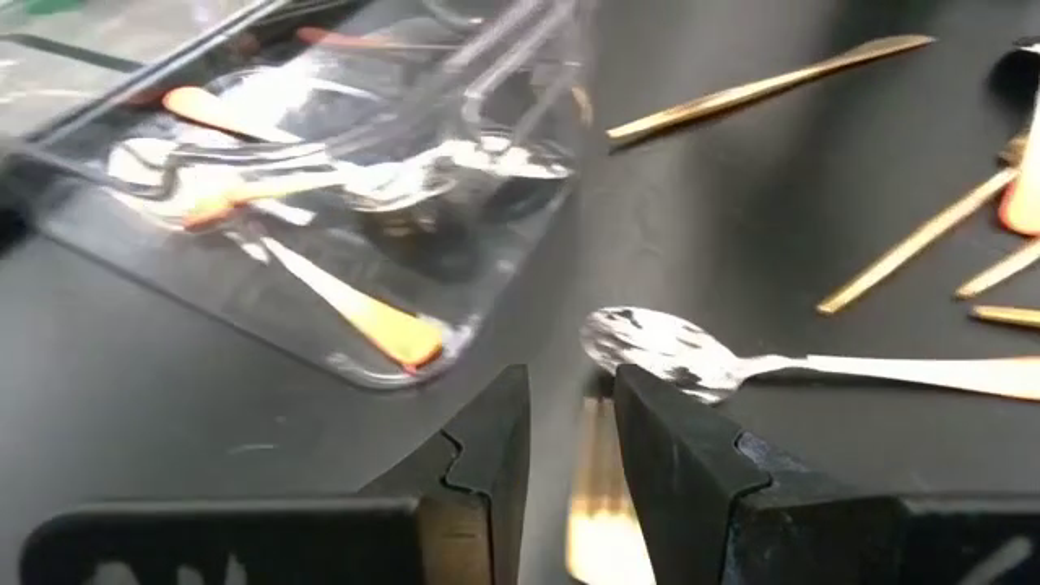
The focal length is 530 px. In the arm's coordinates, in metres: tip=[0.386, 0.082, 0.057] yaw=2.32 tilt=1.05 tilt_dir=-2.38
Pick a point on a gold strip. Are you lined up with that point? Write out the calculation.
Gold strip: pixel (593, 494)
Spot straight below the gripper: (566, 489)
Error right in the image ≈ 0.009 m
Error up in the image ≈ -0.001 m
Image right, in the arm's axes = (cos(yaw), sin(yaw)) = (cos(2.32), sin(2.32)) = (-0.681, 0.732)
Image up, in the arm's axes = (-sin(yaw), cos(yaw)) = (-0.732, -0.681)
Move = error right · image right + error up · image up = 0.009 · (-0.681, 0.732) + (-0.001) · (-0.732, -0.681) = (-0.005, 0.007) m
Target = tip + move = (0.386, 0.082) + (-0.005, 0.007) = (0.381, 0.089) m
Length of the move = √((-0.005)² + 0.007²) = 0.009 m
Lined up (within 0.02 m)? 0.009 < 0.02, so yes
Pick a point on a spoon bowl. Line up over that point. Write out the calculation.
Spoon bowl: pixel (650, 345)
Spot straight below the gripper: (566, 489)
Error right in the image ≈ 0.028 m
Error up in the image ≈ 0.039 m
Image right, in the arm's axes = (cos(yaw), sin(yaw)) = (cos(2.32), sin(2.32)) = (-0.681, 0.732)
Image up, in the arm's axes = (-sin(yaw), cos(yaw)) = (-0.732, -0.681)
Move = error right · image right + error up · image up = 0.028 · (-0.681, 0.732) + 0.039 · (-0.732, -0.681) = (-0.048, -0.006) m
Target = tip + move = (0.386, 0.082) + (-0.048, -0.006) = (0.338, 0.076) m
Length of the move = √((-0.048)² + (-0.006)²) = 0.048 m
Lined up already (within 0.02 m)? 0.048 ≥ 0.02, so no
